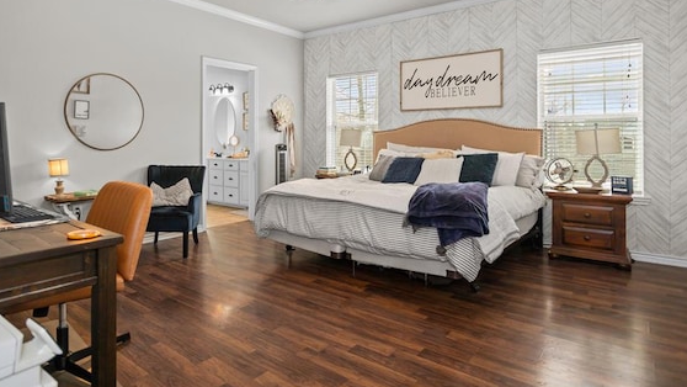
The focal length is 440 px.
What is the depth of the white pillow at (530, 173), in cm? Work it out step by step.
Endpoints: (534, 155), (528, 188)
Real size ≈ 33.7 cm
Size in the image = √((534 − 528)² + (188 − 155)²) = 34 px
Depth = focal length × real size ÷ size in the image = 440 × 33.7 ÷ 34 = 436.1 cm
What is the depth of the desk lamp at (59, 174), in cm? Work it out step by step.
Endpoints: (58, 158), (58, 195)
Real size ≈ 33.2 cm
Size in the image = 195 − 158 = 37 px
Depth = focal length × real size ÷ size in the image = 440 × 33.2 ÷ 37 = 394.8 cm
